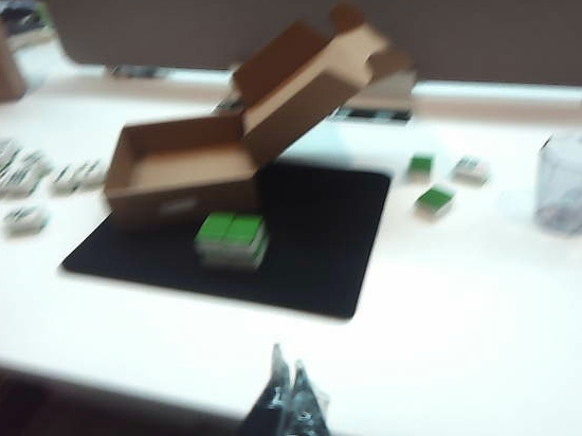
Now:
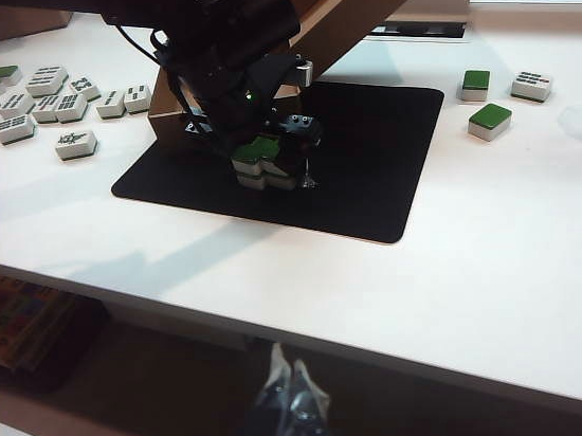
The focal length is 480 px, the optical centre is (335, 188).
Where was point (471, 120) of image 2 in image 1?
[418, 201]
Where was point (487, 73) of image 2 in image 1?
[431, 157]
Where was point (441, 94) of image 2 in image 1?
[389, 178]
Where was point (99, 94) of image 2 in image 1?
[51, 170]
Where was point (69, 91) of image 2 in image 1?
[19, 166]
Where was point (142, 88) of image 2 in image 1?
[95, 165]
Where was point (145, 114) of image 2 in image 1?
[97, 191]
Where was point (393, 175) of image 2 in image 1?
[346, 252]
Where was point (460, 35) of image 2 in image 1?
[407, 120]
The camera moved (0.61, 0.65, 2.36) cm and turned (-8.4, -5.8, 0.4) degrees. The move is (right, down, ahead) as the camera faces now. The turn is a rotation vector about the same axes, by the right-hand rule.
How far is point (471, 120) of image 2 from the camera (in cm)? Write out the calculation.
In image 1: (418, 201)
Lens distortion: small
Corrected for the turn = (418, 201) rotated by (8.4, 5.8, -0.4) degrees = (470, 129)
Parallax in y = 129 − 120 = 9 px, too small to triangulate
Depth ≈ 58.8 cm
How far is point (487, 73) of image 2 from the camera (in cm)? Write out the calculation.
In image 1: (431, 157)
Lens distortion: small
Corrected for the turn = (431, 157) rotated by (8.4, 5.8, -0.4) degrees = (485, 82)
Parallax in y = 82 − 73 = 9 px, too small to triangulate
Depth ≈ 65.6 cm
